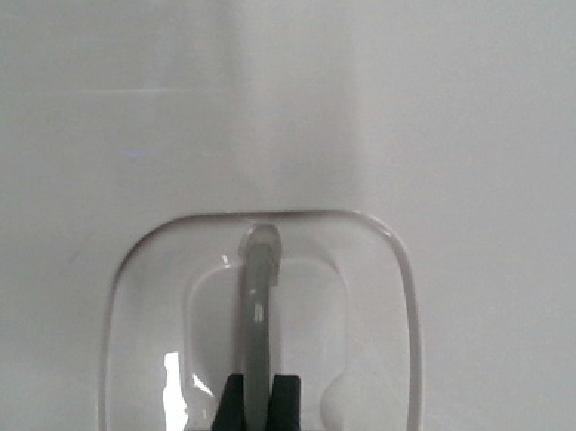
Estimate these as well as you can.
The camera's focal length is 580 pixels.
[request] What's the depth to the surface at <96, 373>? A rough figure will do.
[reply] Somewhere near 0.17 m.
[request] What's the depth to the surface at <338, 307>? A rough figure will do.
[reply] Somewhere near 0.18 m.
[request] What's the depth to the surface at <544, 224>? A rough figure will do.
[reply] Somewhere near 0.18 m.
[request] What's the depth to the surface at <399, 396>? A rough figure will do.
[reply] Somewhere near 0.18 m.
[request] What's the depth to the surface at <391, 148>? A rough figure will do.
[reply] Somewhere near 0.17 m.
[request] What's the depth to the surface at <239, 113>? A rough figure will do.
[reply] Somewhere near 0.16 m.
